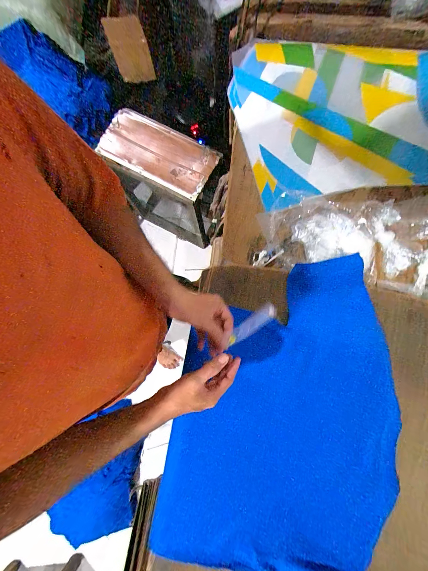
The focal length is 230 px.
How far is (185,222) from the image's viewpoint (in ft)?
4.685

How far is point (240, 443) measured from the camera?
23.40 inches

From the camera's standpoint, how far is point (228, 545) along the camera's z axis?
19.60 inches

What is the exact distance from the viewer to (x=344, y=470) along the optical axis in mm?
554

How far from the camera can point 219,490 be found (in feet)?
1.825

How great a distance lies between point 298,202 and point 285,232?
0.301ft

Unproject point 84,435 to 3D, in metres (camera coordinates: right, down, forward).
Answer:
(-0.186, 0.215, 0.333)

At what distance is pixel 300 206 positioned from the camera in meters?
0.639

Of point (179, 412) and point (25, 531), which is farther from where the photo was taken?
point (25, 531)

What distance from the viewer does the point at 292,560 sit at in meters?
0.493

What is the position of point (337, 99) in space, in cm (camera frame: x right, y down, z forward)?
(39.2, -58.9, 73.7)

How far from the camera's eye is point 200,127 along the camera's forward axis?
1.234 metres

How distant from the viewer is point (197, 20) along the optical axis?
0.914 m

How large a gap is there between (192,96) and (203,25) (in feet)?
0.847

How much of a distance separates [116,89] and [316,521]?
1.641 meters

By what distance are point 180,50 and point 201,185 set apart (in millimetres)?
693

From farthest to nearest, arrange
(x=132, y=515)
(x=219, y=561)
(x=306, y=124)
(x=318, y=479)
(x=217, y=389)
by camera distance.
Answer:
(x=132, y=515) → (x=306, y=124) → (x=318, y=479) → (x=219, y=561) → (x=217, y=389)

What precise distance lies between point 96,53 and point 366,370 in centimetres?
146.8

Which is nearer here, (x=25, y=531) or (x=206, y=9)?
(x=206, y=9)

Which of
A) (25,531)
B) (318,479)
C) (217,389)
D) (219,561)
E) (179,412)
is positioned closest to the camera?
(179,412)

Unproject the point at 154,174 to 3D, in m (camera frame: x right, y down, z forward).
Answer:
(-0.236, -0.443, 0.927)

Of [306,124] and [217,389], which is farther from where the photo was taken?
[306,124]

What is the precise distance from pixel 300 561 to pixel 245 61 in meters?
1.230
